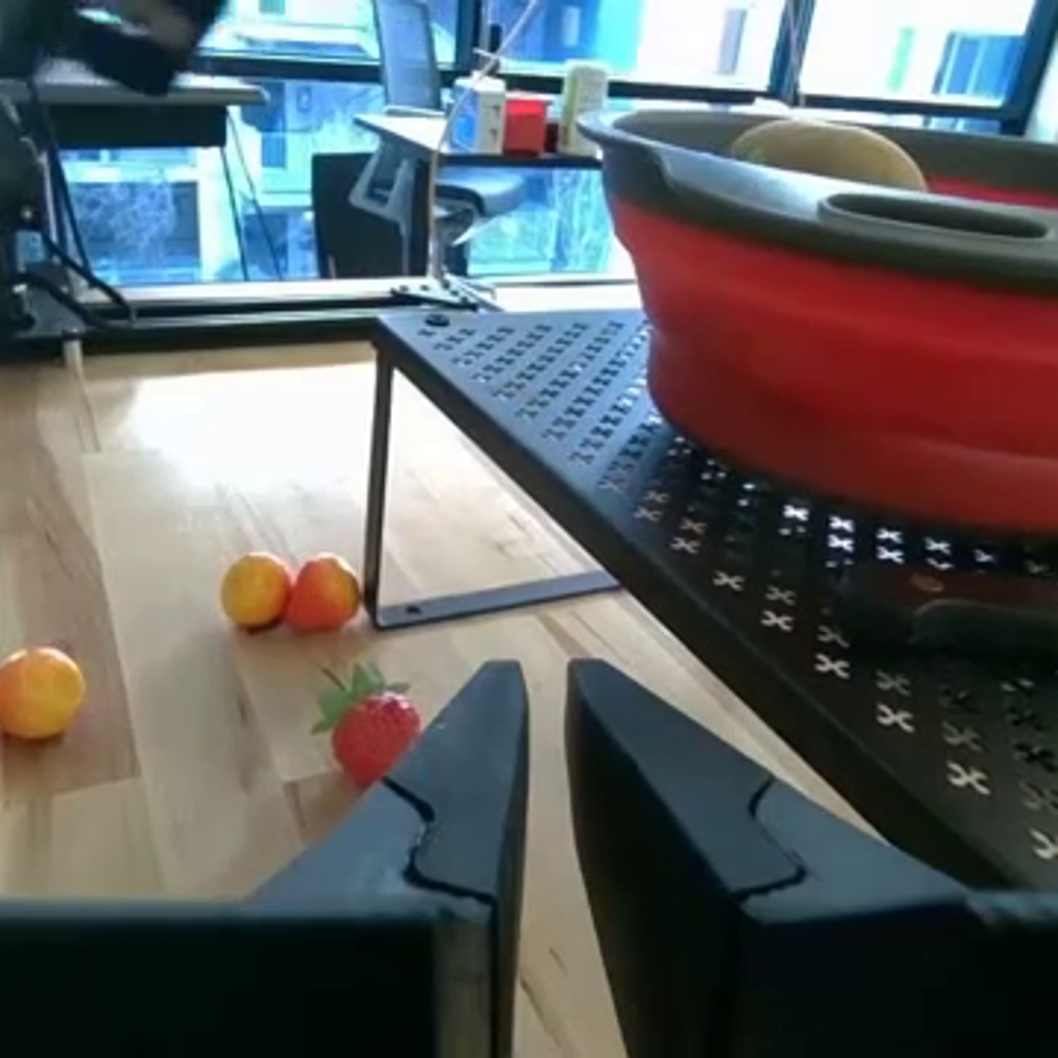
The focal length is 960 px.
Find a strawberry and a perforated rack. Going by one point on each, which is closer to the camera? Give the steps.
Strawberry: at (368, 715), depth ≈ 32.3 cm
Perforated rack: at (1047, 777), depth ≈ 15.3 cm
Comparison: 15.3 < 32.3
Closer to the camera: perforated rack
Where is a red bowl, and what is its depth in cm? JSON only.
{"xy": [968, 383], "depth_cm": 18.5}
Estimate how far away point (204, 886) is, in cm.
28.6
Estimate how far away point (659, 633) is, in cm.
42.7
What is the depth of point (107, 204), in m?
3.355
